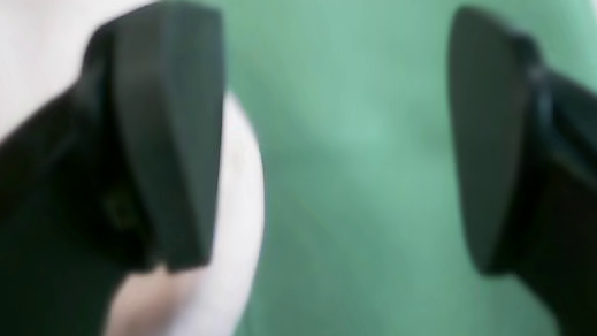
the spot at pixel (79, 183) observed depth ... 85 millimeters.
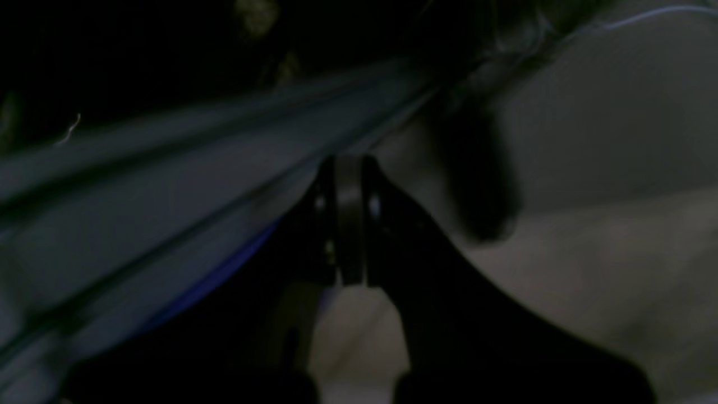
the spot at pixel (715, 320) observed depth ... 238 millimeters.
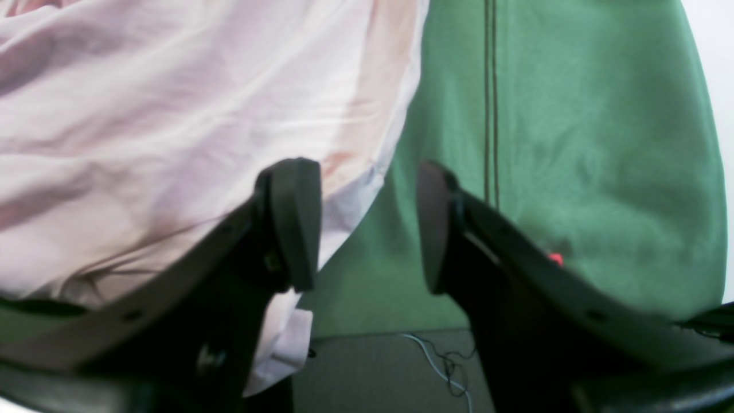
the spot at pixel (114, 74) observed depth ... 208 millimeters.
